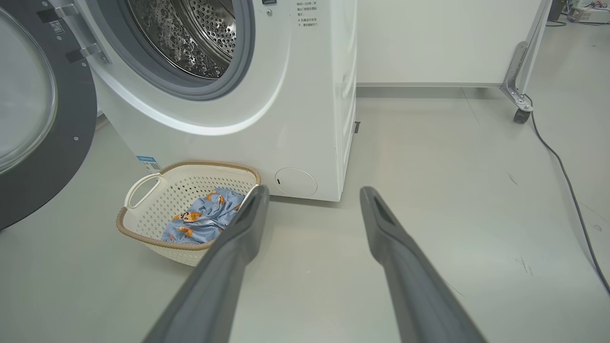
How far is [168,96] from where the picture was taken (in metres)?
0.512

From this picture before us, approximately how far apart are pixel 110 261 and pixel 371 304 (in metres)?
0.648

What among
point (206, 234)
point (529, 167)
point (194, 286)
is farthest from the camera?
point (529, 167)

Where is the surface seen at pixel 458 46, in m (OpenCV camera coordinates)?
(0.561, -0.516, 0.826)

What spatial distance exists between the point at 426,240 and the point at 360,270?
17.3cm

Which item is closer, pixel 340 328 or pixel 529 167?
pixel 340 328

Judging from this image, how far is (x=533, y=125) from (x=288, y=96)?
0.922m

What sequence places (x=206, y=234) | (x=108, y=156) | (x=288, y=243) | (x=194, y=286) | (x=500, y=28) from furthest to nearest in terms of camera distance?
(x=108, y=156), (x=500, y=28), (x=288, y=243), (x=206, y=234), (x=194, y=286)

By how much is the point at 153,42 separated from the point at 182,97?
14.7 centimetres

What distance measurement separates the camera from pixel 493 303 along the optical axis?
42.1cm

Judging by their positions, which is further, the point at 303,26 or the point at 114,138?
the point at 114,138

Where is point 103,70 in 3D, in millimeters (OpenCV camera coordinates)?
(-445, -261, 501)

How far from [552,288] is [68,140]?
3.240ft

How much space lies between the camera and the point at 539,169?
646mm

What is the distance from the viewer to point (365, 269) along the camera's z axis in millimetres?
501

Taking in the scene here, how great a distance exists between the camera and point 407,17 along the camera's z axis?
802 mm

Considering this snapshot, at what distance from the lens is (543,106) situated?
0.874 metres

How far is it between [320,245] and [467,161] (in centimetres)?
53.0

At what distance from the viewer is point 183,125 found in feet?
1.797

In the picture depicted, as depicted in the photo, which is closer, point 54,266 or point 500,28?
point 54,266

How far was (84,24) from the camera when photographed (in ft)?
1.401

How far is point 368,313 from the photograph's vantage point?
43.7 centimetres

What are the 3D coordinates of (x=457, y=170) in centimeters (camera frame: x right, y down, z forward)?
(45.2, -5.3, 68.3)
